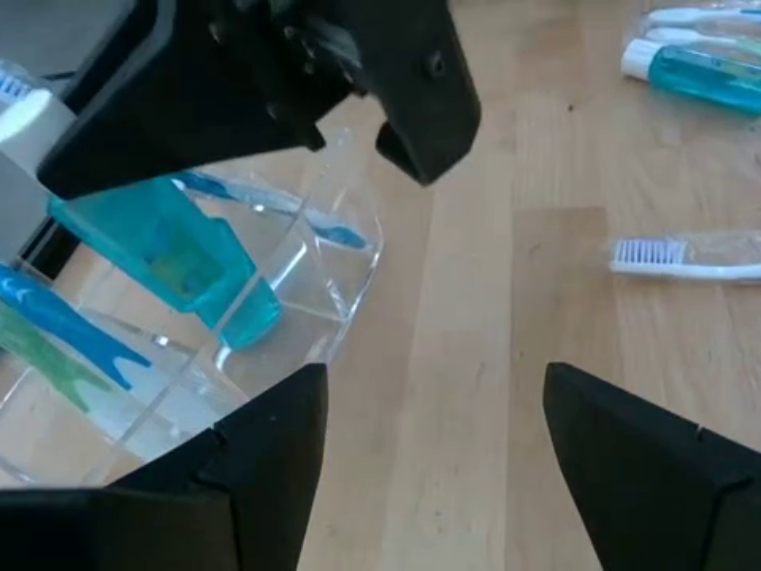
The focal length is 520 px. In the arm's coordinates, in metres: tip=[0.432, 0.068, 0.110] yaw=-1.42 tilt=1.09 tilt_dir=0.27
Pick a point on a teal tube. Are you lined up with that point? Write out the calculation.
Teal tube: at (175, 252)
Where the gripper would land if lowered straight down: (478, 536)
Error right in the picture: about -0.099 m
Error up in the picture: about 0.085 m
Picture right, in the arm's axes = (cos(yaw), sin(yaw)) = (cos(-1.42), sin(-1.42)) = (0.150, -0.989)
Picture up, in the arm's axes = (-sin(yaw), cos(yaw)) = (0.989, 0.150)
Move = error right * picture right + error up * picture up = -0.099 * (0.150, -0.989) + 0.085 * (0.989, 0.150) = (0.069, 0.111) m
Target = tip + move = (0.432, 0.068) + (0.069, 0.111) = (0.501, 0.179) m
Length of the move = sqrt(0.069^2 + 0.111^2) = 0.131 m
Lined up (within 0.02 m)? 0.131 >= 0.02, so no
